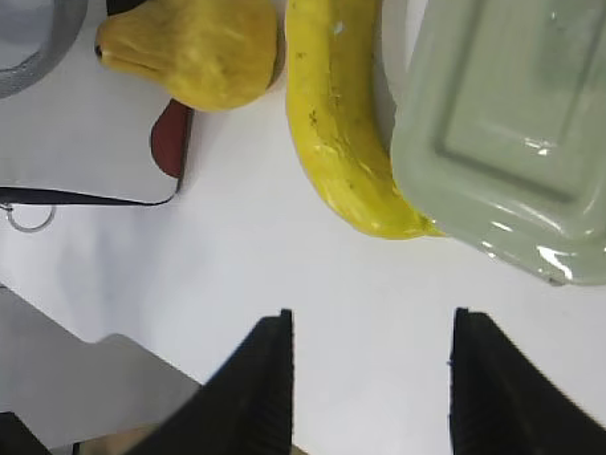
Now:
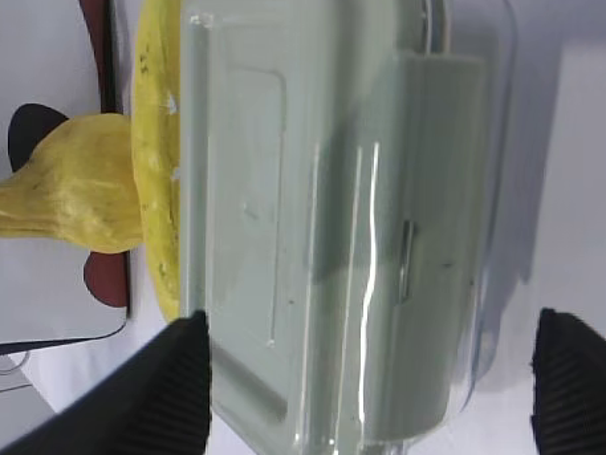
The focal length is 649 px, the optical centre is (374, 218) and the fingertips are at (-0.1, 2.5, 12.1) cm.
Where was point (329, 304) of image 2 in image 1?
out of view
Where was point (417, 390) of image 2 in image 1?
out of view
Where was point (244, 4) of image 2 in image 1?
out of view
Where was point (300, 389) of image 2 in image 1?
[604, 174]
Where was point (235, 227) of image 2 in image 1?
[527, 41]
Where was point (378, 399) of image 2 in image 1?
out of view
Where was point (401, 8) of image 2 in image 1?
out of view
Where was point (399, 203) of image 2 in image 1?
out of view
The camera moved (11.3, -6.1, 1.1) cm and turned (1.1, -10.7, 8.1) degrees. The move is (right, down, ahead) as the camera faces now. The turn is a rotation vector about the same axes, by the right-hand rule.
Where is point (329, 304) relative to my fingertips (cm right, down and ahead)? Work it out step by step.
In image 1: out of view, so can't triangulate
Depth ≈ 14.7 cm
Right of the camera = (x - centre x) · depth / focal length = (329 - 374) · 14.7 / 649 = -1.0 cm
Down from the camera = (y - centre y) · depth / focal length = (304 - 218) · 14.7 / 649 = 1.9 cm
Offset = (right, down, depth) - fingertips = (-1.0, 1.9, 14.7) - (-0.1, 2.5, 12.1) = (-0.9, -0.6, 2.6) cm
If I closed now, would that point be between the fingertips? no
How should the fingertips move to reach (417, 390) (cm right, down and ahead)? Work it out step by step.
In image 1: out of view, so can't triangulate
Depth ≈ 15.1 cm
Right of the camera = (x - centre x) · depth / focal length = (417 - 374) · 15.1 / 649 = 1.0 cm
Down from the camera = (y - centre y) · depth / focal length = (390 - 218) · 15.1 / 649 = 4.0 cm
Offset = (right, down, depth) - fingertips = (1.0, 4.0, 15.1) - (-0.1, 2.5, 12.1) = (1.1, 1.5, 3.0) cm
If I closed now, would that point be between the fingertips? no
